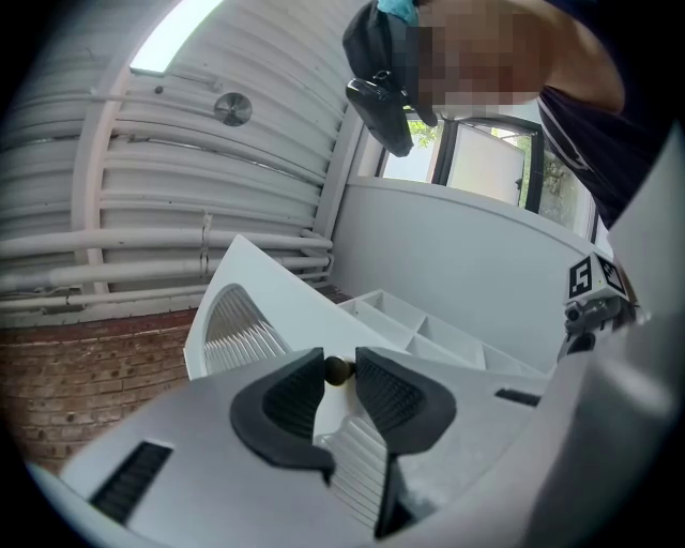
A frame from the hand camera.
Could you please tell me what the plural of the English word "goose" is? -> Geese
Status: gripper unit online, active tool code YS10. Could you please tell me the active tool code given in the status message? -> YS10
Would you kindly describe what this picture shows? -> A fisheye view past a gripper with dark jaws shows white ribbed and divided objects, a white ceiling with pipes, a brick wall, windows, and a person with a blurred face wearing a dark headset.
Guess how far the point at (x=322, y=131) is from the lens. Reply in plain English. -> The camera sees the point at (x=322, y=131) at a depth of 122.2 centimeters.
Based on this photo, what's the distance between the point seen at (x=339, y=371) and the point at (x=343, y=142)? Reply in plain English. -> Measured point to point, the point seen at (x=339, y=371) and the point at (x=343, y=142) are 181.3 centimeters apart.
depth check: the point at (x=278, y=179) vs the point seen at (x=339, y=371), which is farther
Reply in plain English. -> For the point at (x=278, y=179) versus the point seen at (x=339, y=371), the deeper object is the point at (x=278, y=179).
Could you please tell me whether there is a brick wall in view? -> Yes, a brick wall is visible on the left side.
